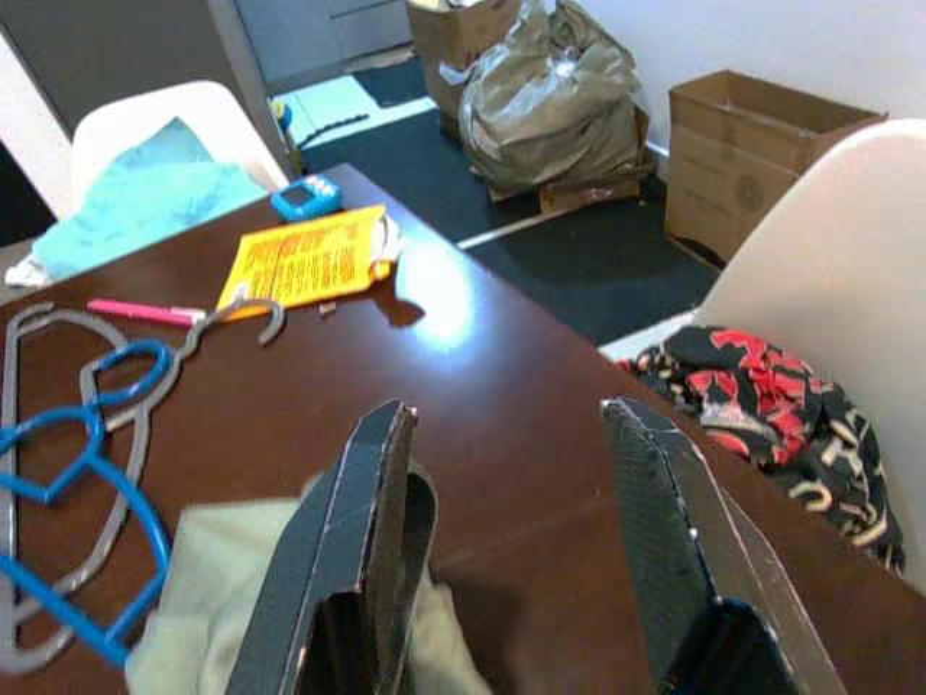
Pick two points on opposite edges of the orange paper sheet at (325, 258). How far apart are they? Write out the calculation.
True size ~ 13.8 cm
Opposite edges: (226, 281), (382, 246)
Apparent size = sqrt((382 - 226)**2 + (281 - 246)**2) = 160 px
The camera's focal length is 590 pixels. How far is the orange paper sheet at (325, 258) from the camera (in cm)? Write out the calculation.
Depth = focal length * true size / apparent size = 590 * 13.8 / 160 = 50.9 cm
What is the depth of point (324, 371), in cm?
38.8
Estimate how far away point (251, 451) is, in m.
0.345
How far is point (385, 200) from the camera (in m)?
0.564
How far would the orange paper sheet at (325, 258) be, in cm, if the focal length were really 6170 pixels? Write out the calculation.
Depth = focal length * true size / apparent size = 6170 * 13.8 / 160 = 532.2 cm
